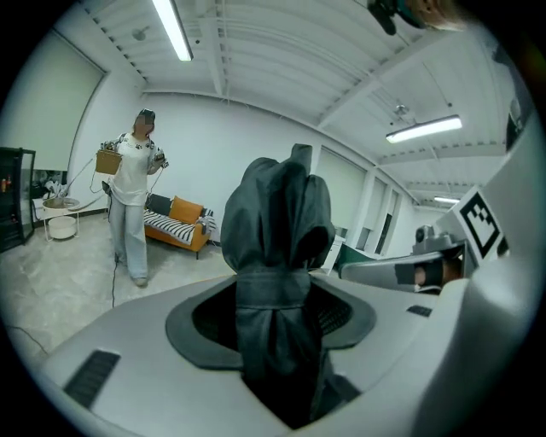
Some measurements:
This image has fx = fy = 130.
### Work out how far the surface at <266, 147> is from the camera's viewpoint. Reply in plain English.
Roughly 6.6 feet from the viewpoint.

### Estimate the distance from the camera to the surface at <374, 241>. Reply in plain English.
Around 9.8 feet.

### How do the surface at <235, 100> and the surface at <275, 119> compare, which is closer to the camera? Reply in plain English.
It's the surface at <235, 100>.

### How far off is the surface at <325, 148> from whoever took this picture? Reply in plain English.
Close to 7.6 feet.

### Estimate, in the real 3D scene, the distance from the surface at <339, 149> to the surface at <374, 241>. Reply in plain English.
It's about 8.6 feet.

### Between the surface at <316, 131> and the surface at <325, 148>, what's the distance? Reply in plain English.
That's roughly 1.2 feet.

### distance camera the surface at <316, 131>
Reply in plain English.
Around 7.0 feet.

